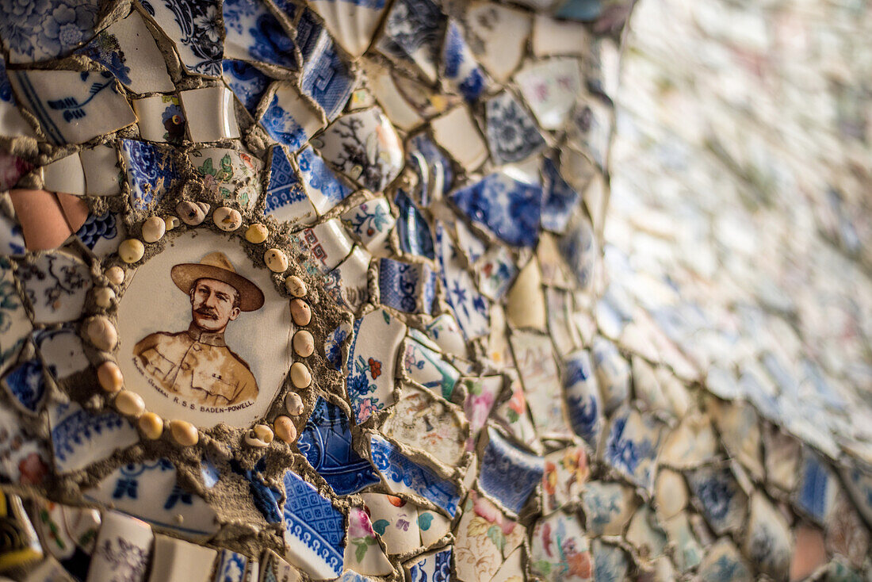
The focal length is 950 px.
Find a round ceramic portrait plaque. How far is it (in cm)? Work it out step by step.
Pixel: (204, 333)
Edges: (180, 234), (228, 424)
Apparent size = sqrt((228 - 180)**2 + (424 - 234)**2) = 196 px
Real size ~ 8.0 cm
Depth = focal length * real size / apparent size = 950 * 8.0 / 196 = 38.8 cm
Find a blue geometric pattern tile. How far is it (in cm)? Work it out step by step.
Pixel: (334, 450)
Edges: (312, 410), (357, 492)
Apparent size = sqrt((357 - 312)**2 + (492 - 410)**2) = 94 px
Real size ~ 4.0 cm
Depth = focal length * real size / apparent size = 950 * 4.0 / 94 = 40.4 cm
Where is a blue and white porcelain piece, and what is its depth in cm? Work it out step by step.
Pixel: (155, 498)
Edges: (103, 479), (216, 522)
Apparent size = sqrt((216 - 103)**2 + (522 - 479)**2) = 121 px
Real size ~ 4.7 cm
Depth = focal length * real size / apparent size = 950 * 4.7 / 121 = 36.9 cm
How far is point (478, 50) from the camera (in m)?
0.487
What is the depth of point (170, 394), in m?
0.377
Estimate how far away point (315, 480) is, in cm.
40.0
